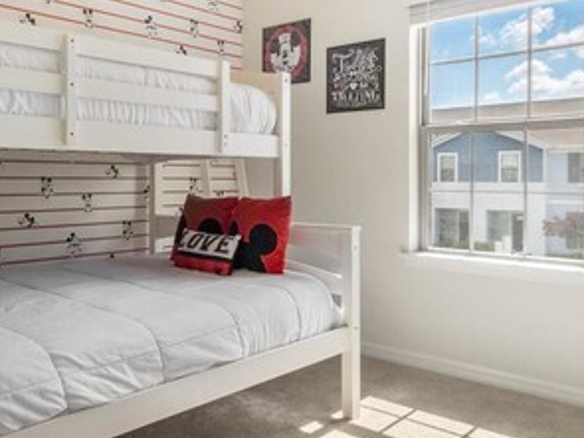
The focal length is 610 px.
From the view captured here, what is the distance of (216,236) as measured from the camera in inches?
107

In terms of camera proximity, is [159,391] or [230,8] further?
[230,8]

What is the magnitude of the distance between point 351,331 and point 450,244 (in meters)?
0.95

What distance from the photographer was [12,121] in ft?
5.82

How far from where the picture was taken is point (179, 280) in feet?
7.97

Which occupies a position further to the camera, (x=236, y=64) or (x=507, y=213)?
(x=236, y=64)

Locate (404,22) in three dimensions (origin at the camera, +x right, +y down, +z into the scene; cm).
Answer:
(59, -104, 324)

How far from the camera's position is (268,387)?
116 inches

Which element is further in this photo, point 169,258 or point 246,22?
point 246,22

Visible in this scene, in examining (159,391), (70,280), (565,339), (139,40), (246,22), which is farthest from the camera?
(246,22)

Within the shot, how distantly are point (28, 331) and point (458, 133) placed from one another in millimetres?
2342

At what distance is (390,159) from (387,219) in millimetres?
323

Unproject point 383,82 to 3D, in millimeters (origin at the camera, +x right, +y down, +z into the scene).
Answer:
(490, -752, 3359)

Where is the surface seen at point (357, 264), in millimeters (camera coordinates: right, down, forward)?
(266, 185, 2590)

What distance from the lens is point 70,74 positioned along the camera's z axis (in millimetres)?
1881

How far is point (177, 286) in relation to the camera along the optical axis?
2.30 metres

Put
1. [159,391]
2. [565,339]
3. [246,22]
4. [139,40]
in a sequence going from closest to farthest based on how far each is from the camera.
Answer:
1. [159,391]
2. [565,339]
3. [139,40]
4. [246,22]

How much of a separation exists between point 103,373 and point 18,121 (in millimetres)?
793

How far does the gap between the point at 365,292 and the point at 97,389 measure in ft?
6.87

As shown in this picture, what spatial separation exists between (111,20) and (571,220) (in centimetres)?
252

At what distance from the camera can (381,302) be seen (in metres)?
3.44

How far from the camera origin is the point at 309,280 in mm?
2572

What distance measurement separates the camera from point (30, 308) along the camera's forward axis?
1912 mm
